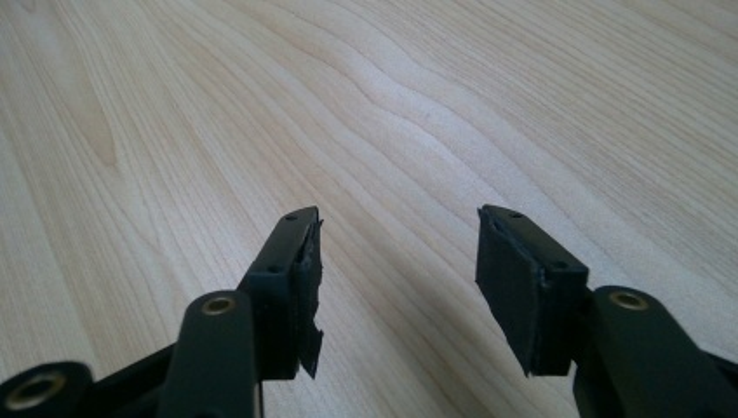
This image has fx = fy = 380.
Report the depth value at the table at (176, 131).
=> 17.4 cm
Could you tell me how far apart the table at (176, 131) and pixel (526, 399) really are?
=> 17.6 cm
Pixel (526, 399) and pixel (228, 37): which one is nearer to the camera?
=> pixel (526, 399)
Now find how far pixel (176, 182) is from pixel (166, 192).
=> 0.6 cm
